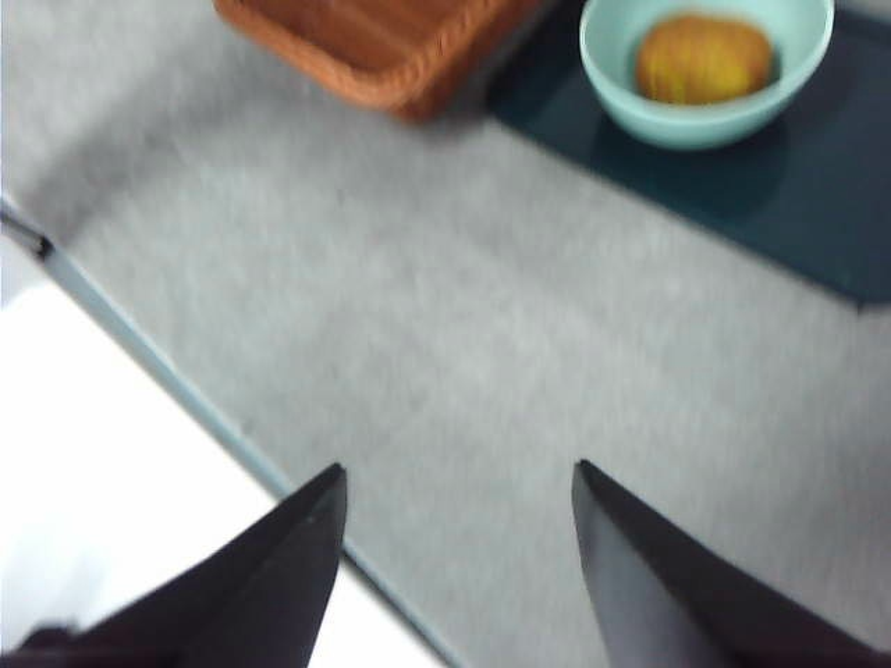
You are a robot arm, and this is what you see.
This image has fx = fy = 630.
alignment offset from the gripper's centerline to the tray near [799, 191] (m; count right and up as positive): 0.179, 0.022
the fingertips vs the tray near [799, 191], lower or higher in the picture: lower
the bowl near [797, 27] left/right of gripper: right
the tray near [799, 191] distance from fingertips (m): 0.292
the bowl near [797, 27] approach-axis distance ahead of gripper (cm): 25.5
